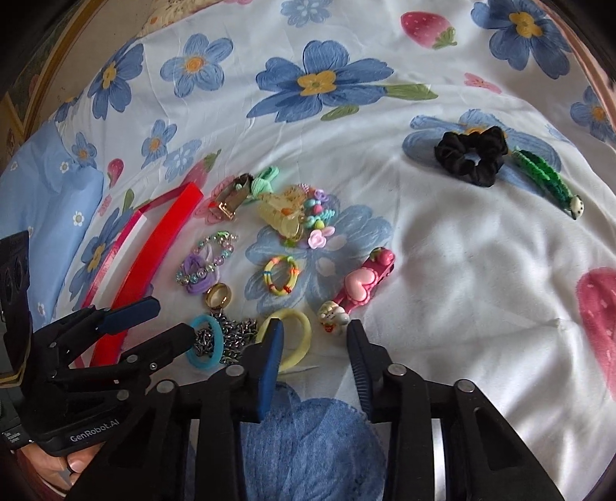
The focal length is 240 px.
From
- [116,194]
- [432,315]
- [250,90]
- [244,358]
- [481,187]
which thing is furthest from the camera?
[116,194]

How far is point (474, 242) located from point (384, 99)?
267 mm

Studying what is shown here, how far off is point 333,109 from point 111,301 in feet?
1.438

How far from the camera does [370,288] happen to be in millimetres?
131

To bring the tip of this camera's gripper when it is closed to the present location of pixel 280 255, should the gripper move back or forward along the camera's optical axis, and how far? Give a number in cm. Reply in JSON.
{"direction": "forward", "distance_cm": 4.6}

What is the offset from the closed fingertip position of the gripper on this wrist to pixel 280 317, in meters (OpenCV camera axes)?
(-0.021, -0.004, 0.014)

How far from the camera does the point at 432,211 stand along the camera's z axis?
0.148 metres

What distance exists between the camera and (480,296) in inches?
4.22

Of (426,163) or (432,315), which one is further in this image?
(426,163)

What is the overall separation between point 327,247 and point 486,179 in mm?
133

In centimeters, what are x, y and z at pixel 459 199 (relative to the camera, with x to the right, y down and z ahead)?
(10.5, -4.6, 14.1)

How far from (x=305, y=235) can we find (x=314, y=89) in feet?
1.159

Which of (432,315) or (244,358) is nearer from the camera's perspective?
(244,358)

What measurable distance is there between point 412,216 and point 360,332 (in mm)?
94

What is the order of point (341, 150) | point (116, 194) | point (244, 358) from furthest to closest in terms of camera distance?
1. point (116, 194)
2. point (341, 150)
3. point (244, 358)

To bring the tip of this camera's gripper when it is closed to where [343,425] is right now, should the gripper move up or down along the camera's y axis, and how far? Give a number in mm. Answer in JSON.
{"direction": "down", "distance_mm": 39}

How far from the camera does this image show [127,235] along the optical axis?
1.135ft

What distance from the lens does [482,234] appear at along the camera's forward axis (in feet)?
0.409

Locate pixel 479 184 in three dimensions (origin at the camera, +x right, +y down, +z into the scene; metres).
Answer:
(0.124, -0.060, 0.137)

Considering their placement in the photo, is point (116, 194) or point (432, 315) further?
point (116, 194)

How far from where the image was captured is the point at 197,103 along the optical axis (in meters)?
0.410

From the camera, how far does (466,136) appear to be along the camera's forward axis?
0.508 feet

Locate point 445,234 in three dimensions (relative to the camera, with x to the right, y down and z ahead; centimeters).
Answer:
(8.5, -1.9, 13.5)

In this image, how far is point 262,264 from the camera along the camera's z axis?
178 millimetres

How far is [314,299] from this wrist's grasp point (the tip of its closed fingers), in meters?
0.022

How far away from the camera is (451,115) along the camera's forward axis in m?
0.211

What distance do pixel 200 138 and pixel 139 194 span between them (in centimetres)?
19.8
